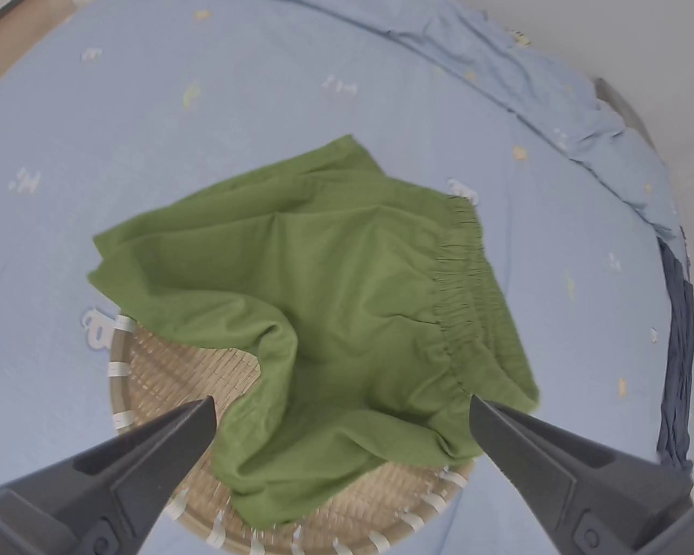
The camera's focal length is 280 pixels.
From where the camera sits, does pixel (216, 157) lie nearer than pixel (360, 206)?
no
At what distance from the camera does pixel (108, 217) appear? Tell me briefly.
Close to 22.4 cm.
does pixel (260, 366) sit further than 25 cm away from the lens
no
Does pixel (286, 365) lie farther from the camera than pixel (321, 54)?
no
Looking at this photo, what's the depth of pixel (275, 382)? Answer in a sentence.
Pixel (275, 382) sits about 15.3 cm away.
